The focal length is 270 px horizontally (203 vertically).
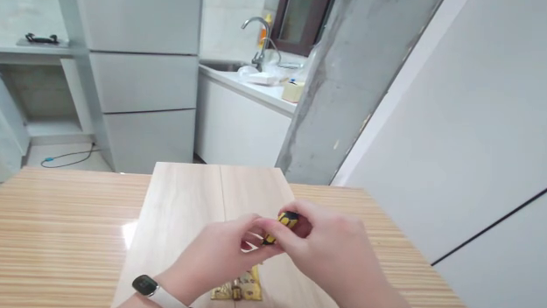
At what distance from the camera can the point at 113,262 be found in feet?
1.183

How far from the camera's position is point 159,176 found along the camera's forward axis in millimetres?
615

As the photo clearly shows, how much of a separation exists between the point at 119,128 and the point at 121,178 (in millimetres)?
1100

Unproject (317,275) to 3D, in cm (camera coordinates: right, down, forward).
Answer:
(4.3, 14.6, 23.3)

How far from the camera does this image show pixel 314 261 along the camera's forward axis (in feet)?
0.782

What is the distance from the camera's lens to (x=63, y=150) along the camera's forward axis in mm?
1908

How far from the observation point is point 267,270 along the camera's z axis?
1.305 ft

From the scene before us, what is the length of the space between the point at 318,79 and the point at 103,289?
84.0 centimetres

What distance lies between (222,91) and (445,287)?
5.116ft

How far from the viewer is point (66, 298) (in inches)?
11.13

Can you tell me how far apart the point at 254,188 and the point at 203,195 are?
12.7 centimetres

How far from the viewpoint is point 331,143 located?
2.811 feet

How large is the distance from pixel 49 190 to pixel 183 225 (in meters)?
0.318

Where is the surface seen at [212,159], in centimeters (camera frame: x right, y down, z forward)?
(-44.0, 4.8, 198.9)

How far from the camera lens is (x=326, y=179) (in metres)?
0.888

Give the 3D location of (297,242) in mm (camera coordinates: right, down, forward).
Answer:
(25, 115, 261)

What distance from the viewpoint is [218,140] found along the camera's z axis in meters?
1.902

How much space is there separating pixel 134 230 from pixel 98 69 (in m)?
1.230
